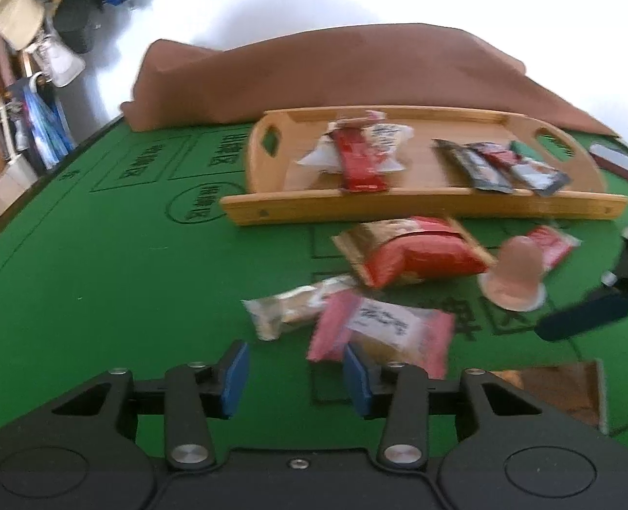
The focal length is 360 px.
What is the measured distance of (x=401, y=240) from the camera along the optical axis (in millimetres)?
207

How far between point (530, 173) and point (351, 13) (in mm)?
808

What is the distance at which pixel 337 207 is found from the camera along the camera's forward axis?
0.900 feet

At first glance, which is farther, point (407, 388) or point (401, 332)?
point (401, 332)

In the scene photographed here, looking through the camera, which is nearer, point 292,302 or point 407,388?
point 407,388

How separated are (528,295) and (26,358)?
0.34m

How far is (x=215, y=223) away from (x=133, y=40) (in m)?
0.93

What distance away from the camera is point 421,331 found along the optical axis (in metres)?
0.17

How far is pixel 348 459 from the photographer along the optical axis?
0.06m

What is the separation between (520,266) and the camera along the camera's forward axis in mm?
200

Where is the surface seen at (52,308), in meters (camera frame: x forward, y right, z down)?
(0.228, -0.204, 0.041)

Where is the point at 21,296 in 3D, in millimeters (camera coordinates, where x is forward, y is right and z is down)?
(241, -255, 35)

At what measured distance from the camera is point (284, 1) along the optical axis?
0.80m

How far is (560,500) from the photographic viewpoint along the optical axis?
0.04 meters

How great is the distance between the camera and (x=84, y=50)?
0.68 meters

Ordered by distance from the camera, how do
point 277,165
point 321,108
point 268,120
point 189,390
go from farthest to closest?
point 321,108, point 268,120, point 277,165, point 189,390

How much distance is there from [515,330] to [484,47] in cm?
58.0

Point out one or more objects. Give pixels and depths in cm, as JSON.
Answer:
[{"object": "pale bar", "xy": [291, 311], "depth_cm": 19.8}, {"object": "pink-edged packet", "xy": [385, 336], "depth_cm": 16.9}]
